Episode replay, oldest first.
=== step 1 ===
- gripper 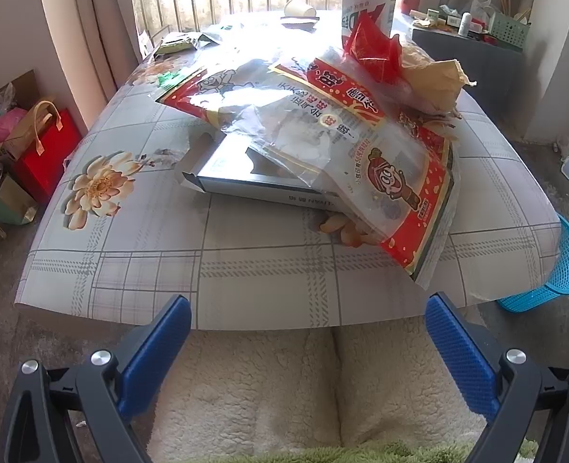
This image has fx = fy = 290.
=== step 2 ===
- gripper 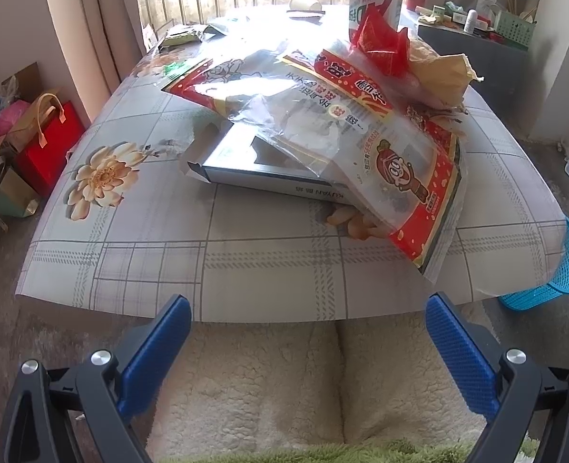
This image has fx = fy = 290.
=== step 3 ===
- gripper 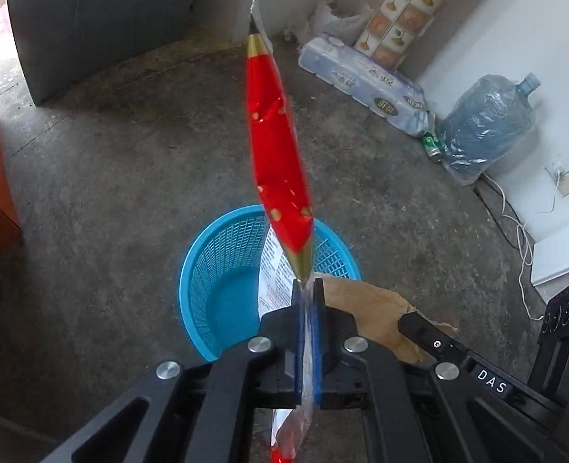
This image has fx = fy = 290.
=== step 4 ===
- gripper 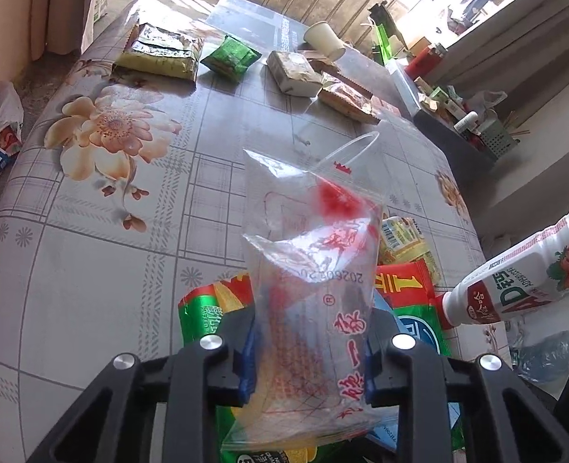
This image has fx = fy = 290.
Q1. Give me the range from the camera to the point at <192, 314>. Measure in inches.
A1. Maybe 6.1 inches.

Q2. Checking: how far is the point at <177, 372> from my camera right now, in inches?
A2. About 2.6 inches.

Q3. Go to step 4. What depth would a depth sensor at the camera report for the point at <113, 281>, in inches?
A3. I'd say 6.4 inches.

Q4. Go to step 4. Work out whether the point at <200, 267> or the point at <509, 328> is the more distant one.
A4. It would be the point at <509, 328>.

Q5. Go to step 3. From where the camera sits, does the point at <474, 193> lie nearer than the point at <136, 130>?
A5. No

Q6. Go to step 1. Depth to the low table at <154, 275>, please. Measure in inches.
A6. The low table at <154, 275> sits about 8.3 inches away.

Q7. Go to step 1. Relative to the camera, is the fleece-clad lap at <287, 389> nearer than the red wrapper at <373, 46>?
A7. Yes

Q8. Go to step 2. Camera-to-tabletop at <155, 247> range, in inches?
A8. Roughly 8.5 inches.

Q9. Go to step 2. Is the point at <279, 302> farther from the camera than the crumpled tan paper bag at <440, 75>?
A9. No

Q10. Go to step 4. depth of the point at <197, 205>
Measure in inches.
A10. Around 8.6 inches.

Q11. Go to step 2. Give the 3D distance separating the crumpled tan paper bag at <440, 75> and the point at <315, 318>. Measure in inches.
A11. Somewhere around 10.3 inches.

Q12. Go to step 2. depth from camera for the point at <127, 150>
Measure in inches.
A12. Maybe 11.4 inches.

